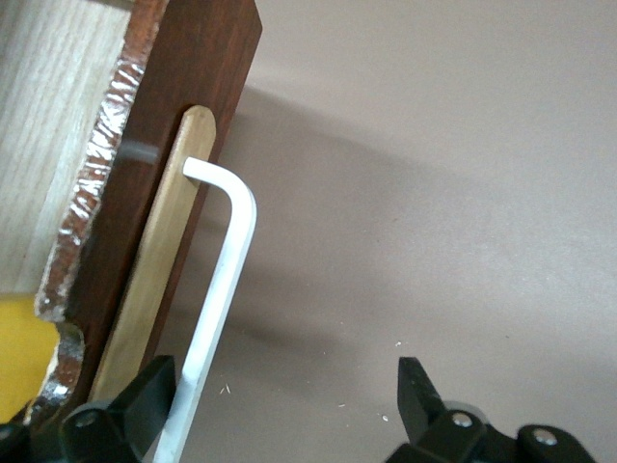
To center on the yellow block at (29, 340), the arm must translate left.
